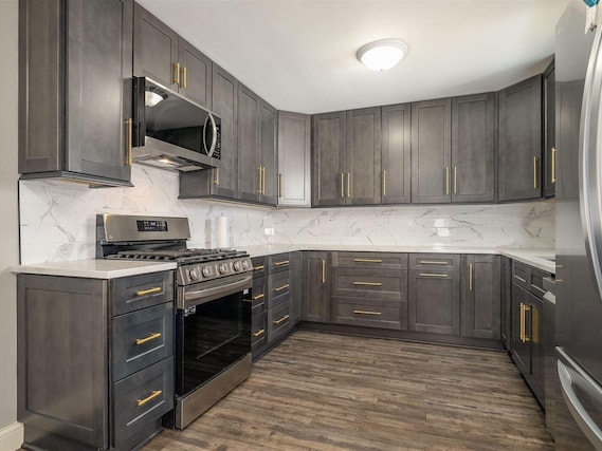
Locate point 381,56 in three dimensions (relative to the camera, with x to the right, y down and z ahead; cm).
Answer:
(58, -122, 254)

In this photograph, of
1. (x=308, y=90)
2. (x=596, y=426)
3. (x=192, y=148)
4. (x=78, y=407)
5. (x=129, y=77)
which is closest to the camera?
(x=596, y=426)

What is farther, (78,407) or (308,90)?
(308,90)

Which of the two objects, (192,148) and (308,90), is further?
(308,90)

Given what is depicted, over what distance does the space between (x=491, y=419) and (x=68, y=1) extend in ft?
10.3

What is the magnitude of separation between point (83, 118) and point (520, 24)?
2.64 metres

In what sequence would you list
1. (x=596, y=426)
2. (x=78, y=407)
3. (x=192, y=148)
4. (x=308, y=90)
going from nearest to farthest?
(x=596, y=426)
(x=78, y=407)
(x=192, y=148)
(x=308, y=90)

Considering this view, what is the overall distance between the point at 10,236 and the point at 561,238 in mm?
2456

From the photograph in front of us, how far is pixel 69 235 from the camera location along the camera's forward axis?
203 cm

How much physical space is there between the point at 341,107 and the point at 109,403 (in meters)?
3.35

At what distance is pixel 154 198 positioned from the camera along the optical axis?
104 inches

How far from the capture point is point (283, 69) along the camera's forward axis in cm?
290

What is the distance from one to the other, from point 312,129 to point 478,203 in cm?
194

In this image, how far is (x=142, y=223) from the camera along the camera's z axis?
245cm

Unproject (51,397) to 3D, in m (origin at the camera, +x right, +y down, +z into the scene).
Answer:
(-1.20, 0.83, 1.68)

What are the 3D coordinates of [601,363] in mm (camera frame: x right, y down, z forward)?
(802, 370, 946)

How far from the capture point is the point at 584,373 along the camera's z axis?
1056mm

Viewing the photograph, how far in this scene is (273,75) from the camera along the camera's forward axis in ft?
9.92

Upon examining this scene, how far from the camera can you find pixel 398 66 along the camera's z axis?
2848mm

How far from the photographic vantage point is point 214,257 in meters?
2.27

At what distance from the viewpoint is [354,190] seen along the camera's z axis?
12.7 ft

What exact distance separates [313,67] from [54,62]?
5.99 feet
